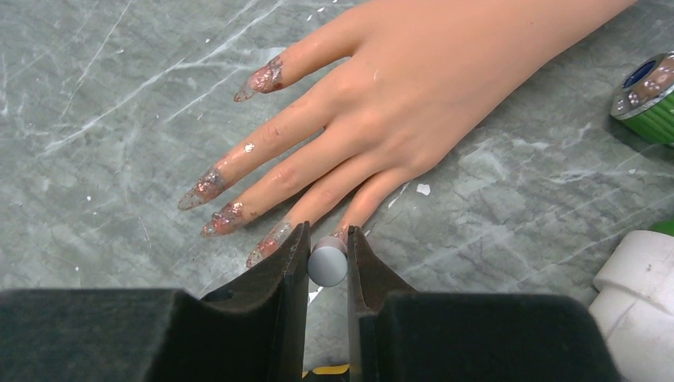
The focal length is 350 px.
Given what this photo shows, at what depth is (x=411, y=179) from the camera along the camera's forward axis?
0.18 m

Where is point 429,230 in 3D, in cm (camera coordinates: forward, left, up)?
(18.7, -4.7, -2.2)

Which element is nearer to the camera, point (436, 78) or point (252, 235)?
point (436, 78)

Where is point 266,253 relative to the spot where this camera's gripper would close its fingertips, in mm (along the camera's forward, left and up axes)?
(32, 35, -15)

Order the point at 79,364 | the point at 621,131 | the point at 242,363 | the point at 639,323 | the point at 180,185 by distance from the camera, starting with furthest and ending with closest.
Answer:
the point at 180,185 → the point at 621,131 → the point at 639,323 → the point at 242,363 → the point at 79,364

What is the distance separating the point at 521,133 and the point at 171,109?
0.687ft

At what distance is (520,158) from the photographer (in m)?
0.18

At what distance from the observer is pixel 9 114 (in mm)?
235

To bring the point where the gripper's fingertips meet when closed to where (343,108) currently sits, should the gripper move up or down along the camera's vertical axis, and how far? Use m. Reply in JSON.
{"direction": "up", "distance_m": 0.056}

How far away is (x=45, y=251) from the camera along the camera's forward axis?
0.22m

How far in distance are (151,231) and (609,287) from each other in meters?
0.24

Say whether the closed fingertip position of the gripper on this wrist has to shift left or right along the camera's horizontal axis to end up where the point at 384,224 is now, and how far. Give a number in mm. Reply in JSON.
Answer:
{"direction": "right", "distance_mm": 28}

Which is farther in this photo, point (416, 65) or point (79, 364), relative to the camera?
point (416, 65)

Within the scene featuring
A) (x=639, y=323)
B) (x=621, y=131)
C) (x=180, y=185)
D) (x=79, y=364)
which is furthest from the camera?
(x=180, y=185)

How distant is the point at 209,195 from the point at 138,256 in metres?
0.08

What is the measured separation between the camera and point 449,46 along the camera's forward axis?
0.15m

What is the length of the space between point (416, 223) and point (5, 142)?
0.28 m

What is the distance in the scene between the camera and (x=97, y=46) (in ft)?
0.76

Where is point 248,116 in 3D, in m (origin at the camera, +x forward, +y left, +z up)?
(0.210, 0.058, 0.044)

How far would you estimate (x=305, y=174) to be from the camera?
0.17m

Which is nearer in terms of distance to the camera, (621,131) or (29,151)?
(621,131)

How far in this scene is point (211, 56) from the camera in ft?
0.71

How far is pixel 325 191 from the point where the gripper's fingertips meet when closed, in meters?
0.03

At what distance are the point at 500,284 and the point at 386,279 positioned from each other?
11.9 centimetres

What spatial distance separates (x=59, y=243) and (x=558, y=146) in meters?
0.30

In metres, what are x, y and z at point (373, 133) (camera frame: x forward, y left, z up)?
(0.160, -0.014, 0.026)

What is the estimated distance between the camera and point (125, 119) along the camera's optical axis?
222mm
